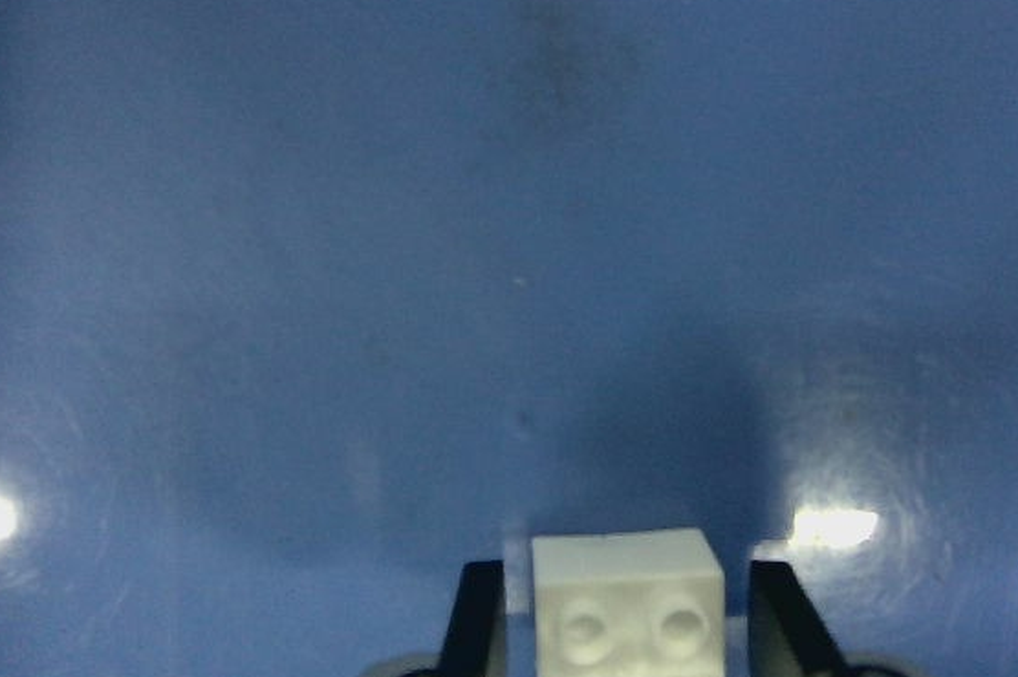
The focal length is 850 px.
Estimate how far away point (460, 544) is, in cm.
16.8
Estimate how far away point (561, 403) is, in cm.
16.6
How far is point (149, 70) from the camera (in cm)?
15.6
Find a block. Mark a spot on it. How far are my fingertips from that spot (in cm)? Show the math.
Where the fingertips would meet: at (634, 602), depth ≈ 16.0 cm
Block: at (627, 601), depth ≈ 14.9 cm
Forward = object depth - fingertip depth = 14.9 - 16.0 = -1.1 cm
Right of the fingertips ≈ -0.2 cm
Down from the fingertips ≈ -0.4 cm
Straight-line distance = sqrt(forward^2 + right^2 + down^2) = sqrt((-1.1)^2 + (-0.2)^2 + (-0.4)^2) = 1.2 cm
